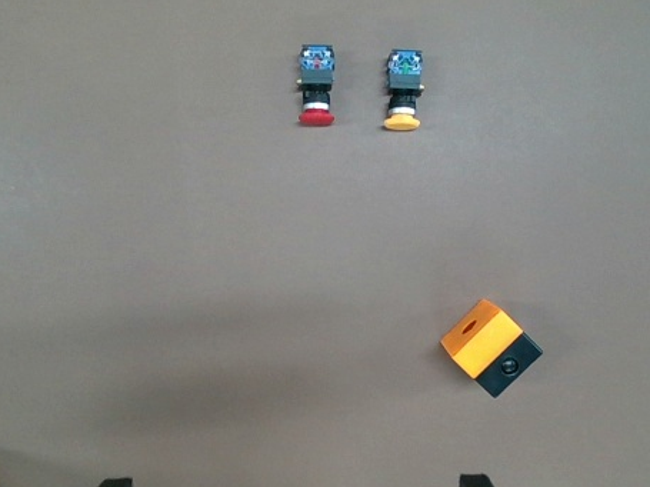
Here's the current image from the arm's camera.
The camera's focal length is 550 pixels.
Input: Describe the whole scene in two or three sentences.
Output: A plain grayish-brown surface is seen from above, with two push-button switches side by side near the top, the left one capped in red and the right one in yellow. A yellow and black box sits at an angle toward the lower right. Soft shadows fall across the surface, and two dark tips, probably the gripper's, poke in at the bottom edge.
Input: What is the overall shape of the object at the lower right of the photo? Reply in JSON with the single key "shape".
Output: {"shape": "box"}
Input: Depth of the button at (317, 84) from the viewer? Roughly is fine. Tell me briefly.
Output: 60 cm.
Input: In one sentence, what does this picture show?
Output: Two push-button switches, one with a red cap and one with a yellow cap, and a yellow and black box lie on a plain grayish-brown surface.
